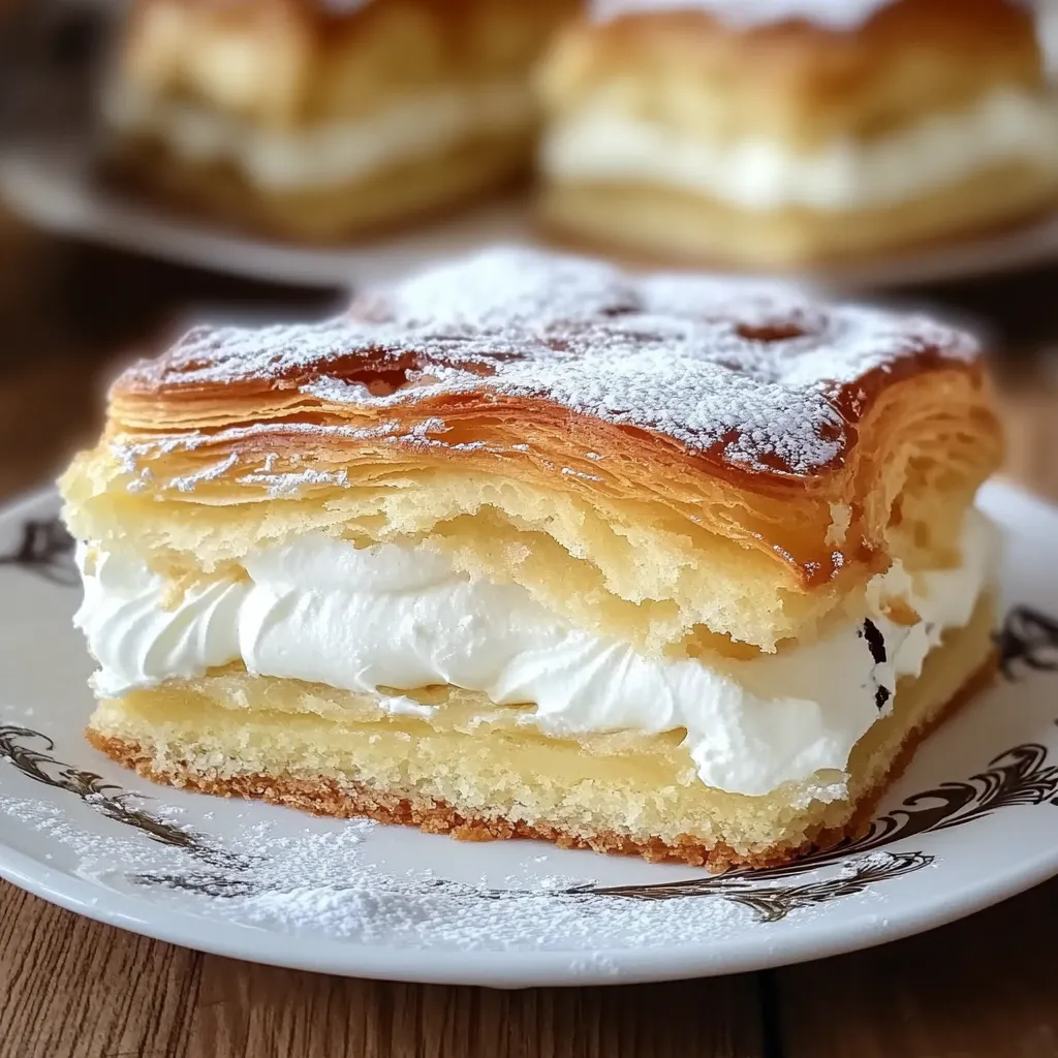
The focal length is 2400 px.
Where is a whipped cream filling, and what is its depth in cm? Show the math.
Position in the image: (525, 652)
Edge pixels: (81, 608), (919, 671)
Size in the image = sqrt((919 - 81)^2 + (671 - 608)^2) = 840 px
Actual size ≈ 8.9 cm
Distance = focal length * actual size / size in the image = 2400 * 8.9 / 840 = 25.4 cm
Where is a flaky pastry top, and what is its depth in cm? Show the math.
Position in the image: (564, 438)
Edge pixels: (106, 432), (996, 450)
Size in the image = sqrt((996 - 106)^2 + (450 - 432)^2) = 890 px
Actual size ≈ 9.3 cm
Distance = focal length * actual size / size in the image = 2400 * 9.3 / 890 = 25.1 cm
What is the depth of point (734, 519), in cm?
23.4
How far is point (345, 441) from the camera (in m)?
0.250
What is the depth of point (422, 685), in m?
0.257
